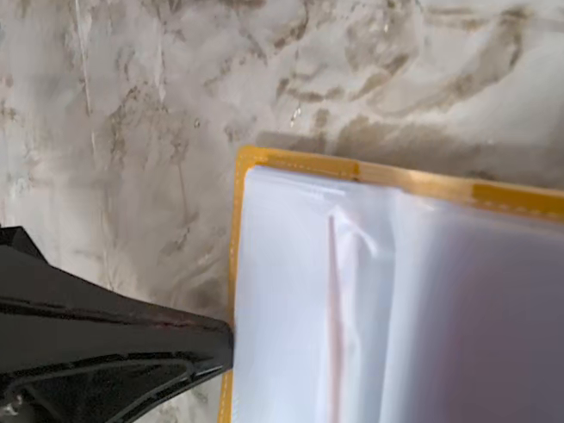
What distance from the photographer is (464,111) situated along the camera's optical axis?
123 mm

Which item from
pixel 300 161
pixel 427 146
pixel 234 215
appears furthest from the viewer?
pixel 234 215

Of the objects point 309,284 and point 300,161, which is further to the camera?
point 300,161

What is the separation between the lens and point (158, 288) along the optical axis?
0.25 m

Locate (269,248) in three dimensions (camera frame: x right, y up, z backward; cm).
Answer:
(-0.3, -1.0, -15.9)

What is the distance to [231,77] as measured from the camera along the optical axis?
0.21 m

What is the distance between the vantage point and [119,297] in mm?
184

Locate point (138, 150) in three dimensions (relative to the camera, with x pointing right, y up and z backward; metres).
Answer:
(-0.064, 0.024, -0.274)

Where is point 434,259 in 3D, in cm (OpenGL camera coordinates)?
(2.9, -0.9, -10.9)

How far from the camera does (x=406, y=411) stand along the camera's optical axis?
0.362 ft

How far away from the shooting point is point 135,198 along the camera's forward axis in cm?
27.4

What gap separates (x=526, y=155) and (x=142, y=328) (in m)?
0.12

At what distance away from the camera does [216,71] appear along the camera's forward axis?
215mm

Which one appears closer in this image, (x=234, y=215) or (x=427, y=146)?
(x=427, y=146)

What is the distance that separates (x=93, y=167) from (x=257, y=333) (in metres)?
0.20

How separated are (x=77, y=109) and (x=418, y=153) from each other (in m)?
0.27

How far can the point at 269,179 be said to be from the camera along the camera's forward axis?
0.16 m

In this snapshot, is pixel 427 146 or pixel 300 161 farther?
pixel 300 161

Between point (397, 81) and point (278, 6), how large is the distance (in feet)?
0.20

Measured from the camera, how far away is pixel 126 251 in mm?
283

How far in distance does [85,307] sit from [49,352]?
16mm

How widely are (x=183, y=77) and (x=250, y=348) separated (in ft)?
0.37

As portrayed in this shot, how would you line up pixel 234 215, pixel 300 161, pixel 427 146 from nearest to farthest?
pixel 427 146 → pixel 300 161 → pixel 234 215
